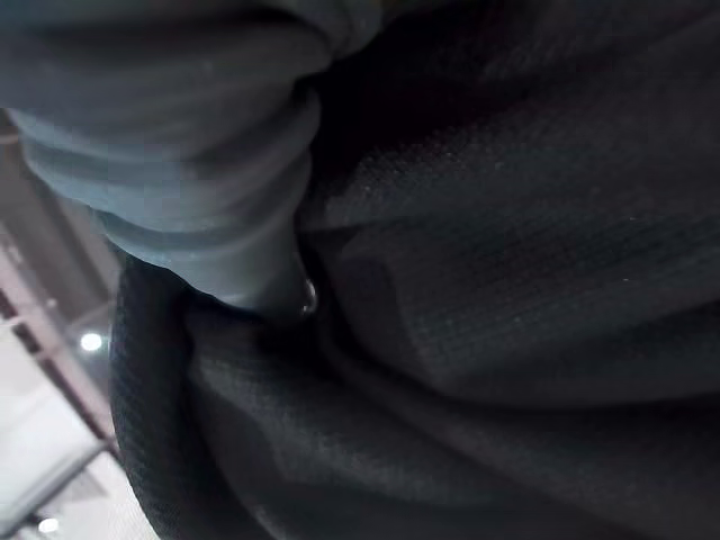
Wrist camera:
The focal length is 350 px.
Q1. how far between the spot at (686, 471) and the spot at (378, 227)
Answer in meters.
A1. ~0.071m

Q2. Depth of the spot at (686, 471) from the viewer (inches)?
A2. Close to 2.5in.

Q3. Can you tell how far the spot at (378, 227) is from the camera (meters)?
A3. About 0.068m.

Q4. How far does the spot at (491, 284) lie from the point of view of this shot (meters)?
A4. It's about 0.064m away.

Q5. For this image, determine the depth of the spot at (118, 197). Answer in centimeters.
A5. Estimated at 5.8cm.

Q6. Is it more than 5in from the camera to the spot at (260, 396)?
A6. No

